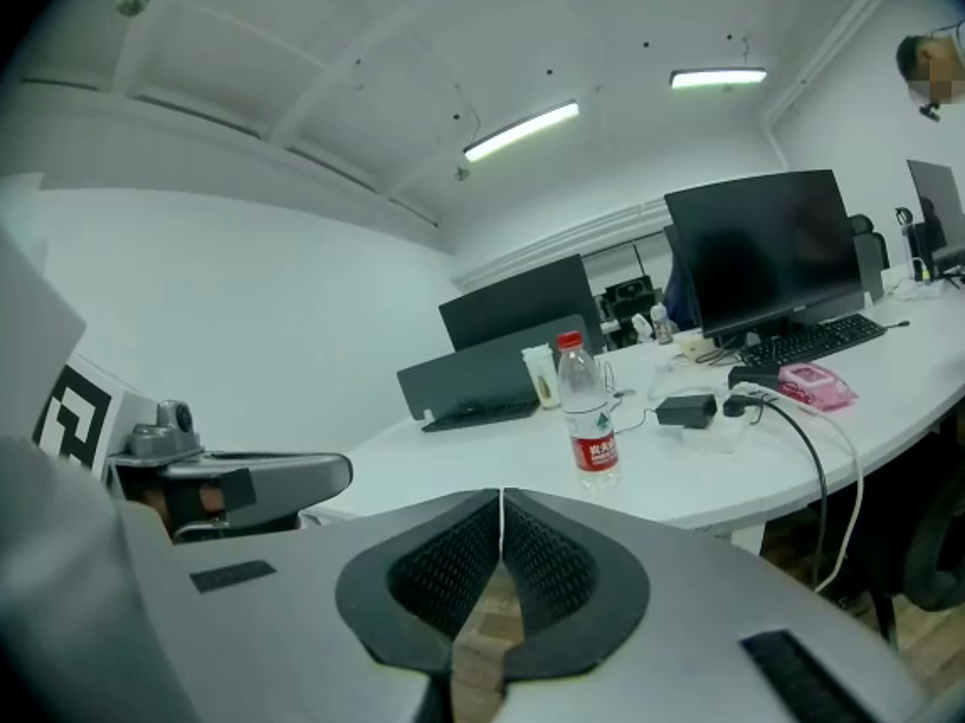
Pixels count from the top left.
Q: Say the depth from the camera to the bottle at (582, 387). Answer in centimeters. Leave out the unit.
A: 32.0
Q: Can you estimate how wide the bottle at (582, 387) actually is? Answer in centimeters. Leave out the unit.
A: 5.5
